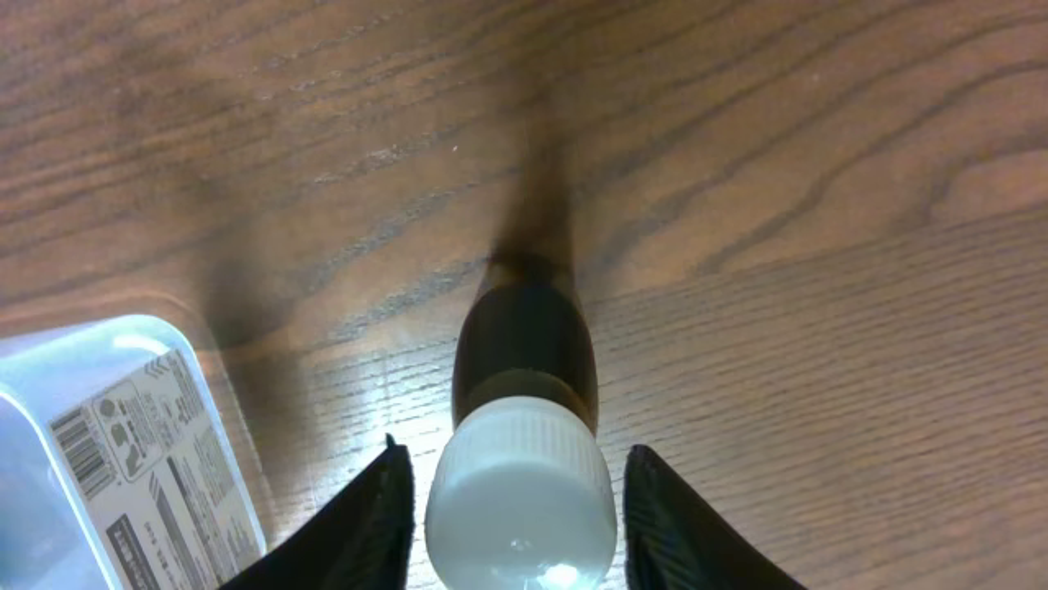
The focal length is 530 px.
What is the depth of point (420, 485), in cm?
20.3
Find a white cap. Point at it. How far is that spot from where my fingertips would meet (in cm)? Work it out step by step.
Where the fingertips would meet: pixel (518, 488), depth ~ 9.5 cm
White cap: pixel (521, 502), depth ~ 7.7 cm
Forward = object depth - fingertip depth = 7.7 - 9.5 = -1.8 cm
Right of the fingertips ~ 0.1 cm
Down from the fingertips ~ -0.4 cm
Total distance = sqrt(forward**2 + right**2 + down**2) = sqrt((-1.8)**2 + 0.1**2 + (-0.4)**2) = 1.8 cm
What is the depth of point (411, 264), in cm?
18.3
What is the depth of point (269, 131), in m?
0.174
